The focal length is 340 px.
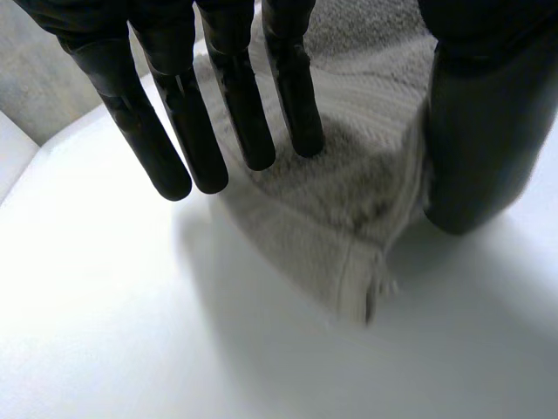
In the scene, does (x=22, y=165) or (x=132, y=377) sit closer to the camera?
(x=132, y=377)

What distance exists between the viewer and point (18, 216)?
1.226 feet

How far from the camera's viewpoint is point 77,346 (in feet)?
0.67

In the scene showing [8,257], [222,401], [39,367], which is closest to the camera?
[222,401]

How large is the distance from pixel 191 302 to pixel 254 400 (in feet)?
0.22

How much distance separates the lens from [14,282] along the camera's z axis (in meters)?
0.28

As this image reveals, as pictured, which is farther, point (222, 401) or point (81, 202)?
point (81, 202)

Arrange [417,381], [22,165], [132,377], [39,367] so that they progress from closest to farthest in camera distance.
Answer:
1. [417,381]
2. [132,377]
3. [39,367]
4. [22,165]

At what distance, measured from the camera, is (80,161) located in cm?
40.6

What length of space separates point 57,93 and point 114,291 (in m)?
0.55

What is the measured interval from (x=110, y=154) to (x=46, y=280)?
0.537 ft

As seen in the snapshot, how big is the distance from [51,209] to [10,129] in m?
0.35

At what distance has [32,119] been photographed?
61.8cm

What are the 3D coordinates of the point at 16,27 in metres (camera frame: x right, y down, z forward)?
(-0.425, -0.298, 0.549)

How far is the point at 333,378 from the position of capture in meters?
0.14

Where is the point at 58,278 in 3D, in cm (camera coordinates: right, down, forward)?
(-16.8, 5.0, 25.8)

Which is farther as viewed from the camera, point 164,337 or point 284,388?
point 164,337

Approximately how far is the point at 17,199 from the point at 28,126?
29.0 centimetres

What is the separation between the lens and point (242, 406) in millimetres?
150

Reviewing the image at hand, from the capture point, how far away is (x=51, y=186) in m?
0.39

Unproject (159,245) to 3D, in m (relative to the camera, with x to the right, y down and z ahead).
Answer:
(-0.083, 0.023, 0.235)

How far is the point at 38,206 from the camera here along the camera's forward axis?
1.200 ft

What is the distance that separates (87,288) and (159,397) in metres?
0.11
